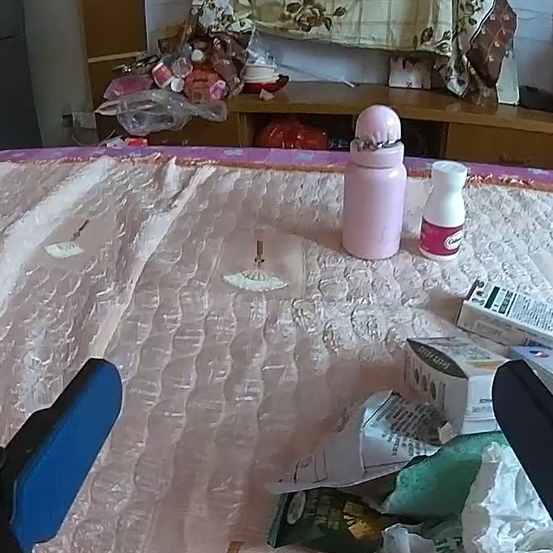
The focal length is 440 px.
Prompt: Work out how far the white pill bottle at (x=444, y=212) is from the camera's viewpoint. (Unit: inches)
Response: 18 inches.

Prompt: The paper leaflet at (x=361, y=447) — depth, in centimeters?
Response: 20 centimeters.

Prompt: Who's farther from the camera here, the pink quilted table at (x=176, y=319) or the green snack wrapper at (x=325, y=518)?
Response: The pink quilted table.

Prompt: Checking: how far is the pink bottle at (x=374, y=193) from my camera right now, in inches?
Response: 18 inches.

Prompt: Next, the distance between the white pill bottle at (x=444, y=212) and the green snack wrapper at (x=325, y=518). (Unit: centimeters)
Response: 35 centimeters.

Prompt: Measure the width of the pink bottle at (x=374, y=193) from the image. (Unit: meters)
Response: 0.07 meters.

